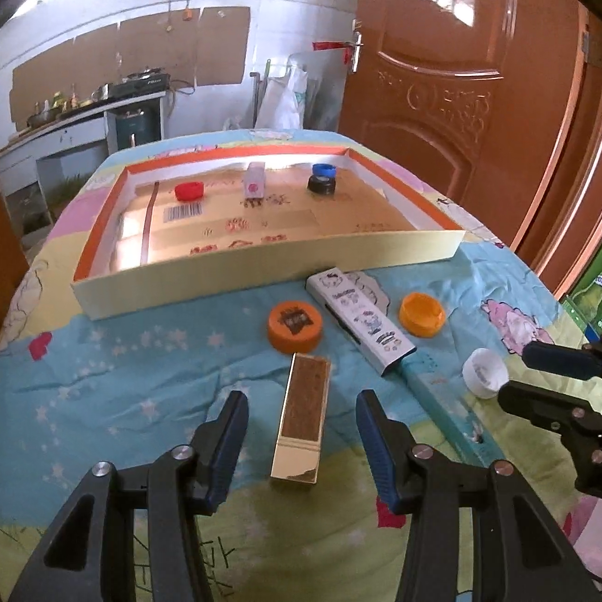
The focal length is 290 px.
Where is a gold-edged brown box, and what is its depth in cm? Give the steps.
Position in the image: (304, 408)
Edge pixels: (280, 415), (324, 422)
Apparent size = √((324 - 280)² + (422 - 415)²) = 45 px
Actual size ≈ 1.8 cm
Depth = focal length × actual size / apparent size = 290 × 1.8 / 45 = 11.6 cm
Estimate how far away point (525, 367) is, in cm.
16.0
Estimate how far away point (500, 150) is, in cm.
42.5
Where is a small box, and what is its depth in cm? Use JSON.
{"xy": [254, 183], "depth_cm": 24.1}
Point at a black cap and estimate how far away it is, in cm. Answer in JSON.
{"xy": [322, 185], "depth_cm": 27.1}
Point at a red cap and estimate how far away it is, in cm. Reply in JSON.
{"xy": [190, 191], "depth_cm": 23.8}
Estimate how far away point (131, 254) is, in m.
0.189
